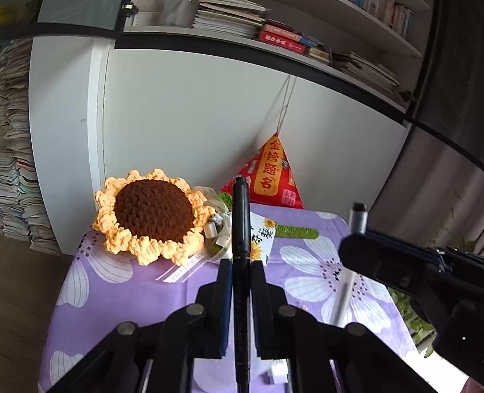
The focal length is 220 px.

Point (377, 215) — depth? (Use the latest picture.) 0.891 m.
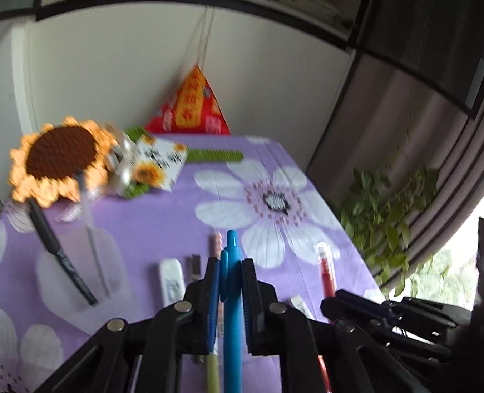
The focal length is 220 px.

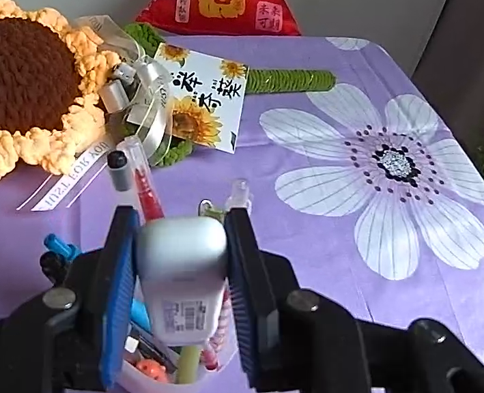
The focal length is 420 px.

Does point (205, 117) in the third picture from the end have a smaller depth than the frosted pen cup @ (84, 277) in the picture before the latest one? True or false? False.
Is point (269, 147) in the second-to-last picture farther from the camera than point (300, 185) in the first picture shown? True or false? False.
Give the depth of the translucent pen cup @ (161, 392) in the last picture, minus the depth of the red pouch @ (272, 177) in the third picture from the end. -0.369 m.
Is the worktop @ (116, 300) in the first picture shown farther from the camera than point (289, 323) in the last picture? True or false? True.
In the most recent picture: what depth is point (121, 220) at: 0.112 m.
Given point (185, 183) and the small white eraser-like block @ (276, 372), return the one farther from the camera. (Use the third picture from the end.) Point (185, 183).
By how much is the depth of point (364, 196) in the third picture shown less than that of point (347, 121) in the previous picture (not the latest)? 0.426 m.
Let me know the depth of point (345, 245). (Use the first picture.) 0.100 m.
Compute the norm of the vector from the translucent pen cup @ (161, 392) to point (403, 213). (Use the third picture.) 0.257 m.
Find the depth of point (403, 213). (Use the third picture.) 0.356 m.
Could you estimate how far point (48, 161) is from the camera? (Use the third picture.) 0.265 m.
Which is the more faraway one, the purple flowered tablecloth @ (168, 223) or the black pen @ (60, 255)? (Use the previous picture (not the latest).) The purple flowered tablecloth.
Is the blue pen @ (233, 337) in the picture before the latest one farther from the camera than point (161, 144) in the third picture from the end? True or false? False.
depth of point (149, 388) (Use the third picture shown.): 0.186 m.
